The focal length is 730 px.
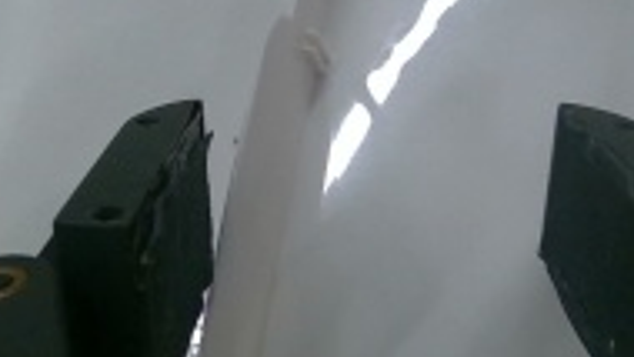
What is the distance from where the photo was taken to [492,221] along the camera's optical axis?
137 millimetres

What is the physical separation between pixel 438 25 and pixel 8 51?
0.298 feet

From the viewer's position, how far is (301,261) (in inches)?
5.49

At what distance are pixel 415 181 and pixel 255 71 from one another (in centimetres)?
3.9

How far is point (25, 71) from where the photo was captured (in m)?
0.15

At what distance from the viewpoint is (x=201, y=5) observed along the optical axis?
0.498 feet

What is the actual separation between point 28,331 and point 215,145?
81 millimetres

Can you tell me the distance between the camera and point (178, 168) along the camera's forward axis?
0.09 meters

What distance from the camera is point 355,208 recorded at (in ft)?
0.46

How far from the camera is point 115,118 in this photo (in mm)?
149

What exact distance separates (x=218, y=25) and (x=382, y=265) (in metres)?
0.06

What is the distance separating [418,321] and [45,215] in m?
0.08

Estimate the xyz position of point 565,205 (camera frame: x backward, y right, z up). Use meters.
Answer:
(-0.099, 0.034, -0.004)

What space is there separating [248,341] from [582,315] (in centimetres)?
6.3

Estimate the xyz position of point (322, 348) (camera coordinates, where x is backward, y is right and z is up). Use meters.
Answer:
(-0.136, 0.001, -0.032)

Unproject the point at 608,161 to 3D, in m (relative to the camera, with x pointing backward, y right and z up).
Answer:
(-0.087, 0.036, 0.002)

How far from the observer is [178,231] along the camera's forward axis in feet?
0.29

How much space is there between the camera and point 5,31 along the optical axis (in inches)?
6.16
